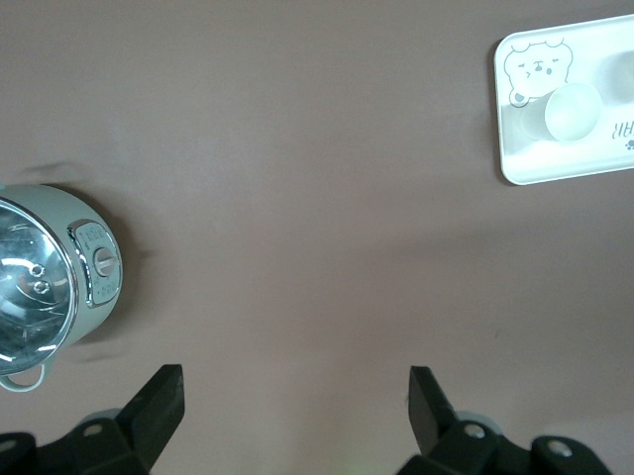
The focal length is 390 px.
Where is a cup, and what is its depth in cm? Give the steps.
Pixel: (565, 114)
Endpoints: (550, 92), (575, 140)
Span in pixels = sqrt((575 - 550)**2 + (140 - 92)**2) = 54 px
True span ~ 7.4 cm
Depth = focal length * true span / span in pixels = 390 * 7.4 / 54 = 53.4 cm
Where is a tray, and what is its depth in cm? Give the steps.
Pixel: (536, 61)
Endpoints: (562, 25), (573, 177)
Span in pixels = sqrt((573 - 562)**2 + (177 - 25)**2) = 152 px
True span ~ 22.3 cm
Depth = focal length * true span / span in pixels = 390 * 22.3 / 152 = 57.2 cm
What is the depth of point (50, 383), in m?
0.65
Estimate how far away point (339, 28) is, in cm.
55.6
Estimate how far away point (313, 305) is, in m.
0.63
